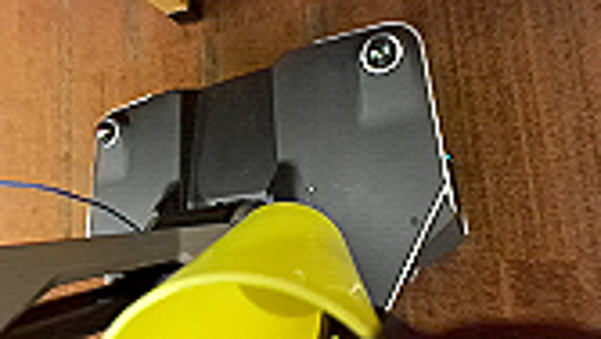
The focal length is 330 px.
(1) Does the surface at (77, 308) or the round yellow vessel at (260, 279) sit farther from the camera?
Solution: The surface at (77, 308)
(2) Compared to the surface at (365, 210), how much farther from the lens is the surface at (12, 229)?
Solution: 0.793 m
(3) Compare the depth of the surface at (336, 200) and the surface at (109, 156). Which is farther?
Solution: The surface at (109, 156)
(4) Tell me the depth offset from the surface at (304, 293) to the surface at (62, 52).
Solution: 1.083 m
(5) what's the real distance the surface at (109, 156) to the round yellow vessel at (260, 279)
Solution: 0.667 m
